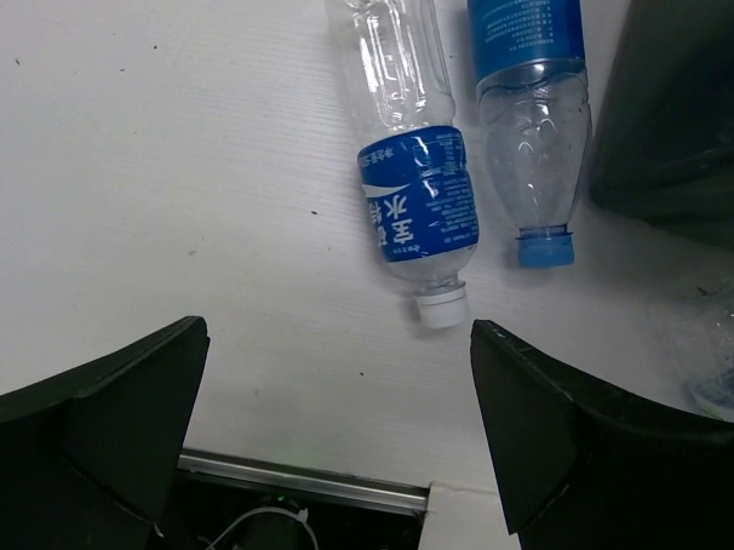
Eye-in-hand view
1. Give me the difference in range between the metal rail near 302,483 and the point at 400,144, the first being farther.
Approximately 7.7 centimetres.
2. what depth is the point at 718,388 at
Approximately 32.9 centimetres.
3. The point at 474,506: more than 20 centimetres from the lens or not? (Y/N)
Y.
